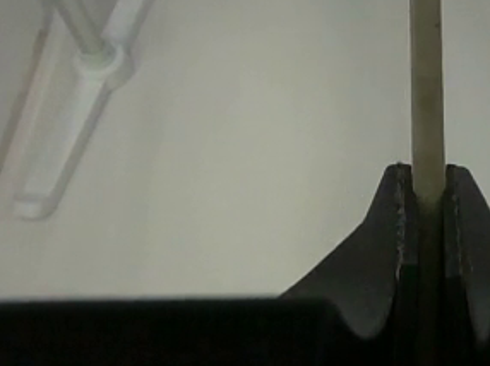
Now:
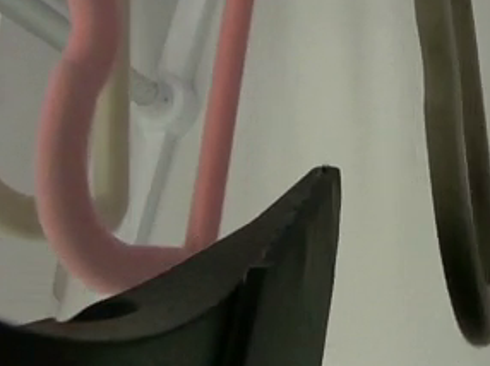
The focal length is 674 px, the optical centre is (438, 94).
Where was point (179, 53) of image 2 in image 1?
[122, 25]
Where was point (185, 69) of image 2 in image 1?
[126, 37]
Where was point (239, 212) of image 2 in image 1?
[164, 149]
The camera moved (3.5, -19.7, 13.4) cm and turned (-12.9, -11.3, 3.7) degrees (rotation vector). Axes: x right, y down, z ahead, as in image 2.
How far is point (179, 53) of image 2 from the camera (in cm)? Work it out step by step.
Same point in image 1: (122, 25)
Lens distortion: small
Without the rotation = (122, 25) rotated by (12.9, 11.3, -3.7) degrees = (254, -108)
Disparity in y = -108 − 53 = -161 px
Pixels from centre = -108 − 94 = -202 px
Depth = (focal length × move down − pixels from centre × move ahead) ÷ disparity = (674 × (-19.7) − (-202) × 13.4) ÷ (-161) = (-13277.8 − (-2706.8)) ÷ (-161) = -10571 ÷ (-161) = 65.7 cm
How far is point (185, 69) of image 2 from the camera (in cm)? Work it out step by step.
Same point in image 1: (126, 37)
Lens distortion: small
Without the rotation = (126, 37) rotated by (12.9, 11.3, -3.7) degrees = (259, -96)
Disparity in y = -96 − 69 = -165 px
Pixels from centre = -96 − 94 = -190 px
Depth = (focal length × move down − pixels from centre × move ahead) ÷ disparity = (674 × (-19.7) − (-190) × 13.4) ÷ (-165) = (-13277.8 − (-2546)) ÷ (-165) = -10731.8 ÷ (-165) = 65.0 cm
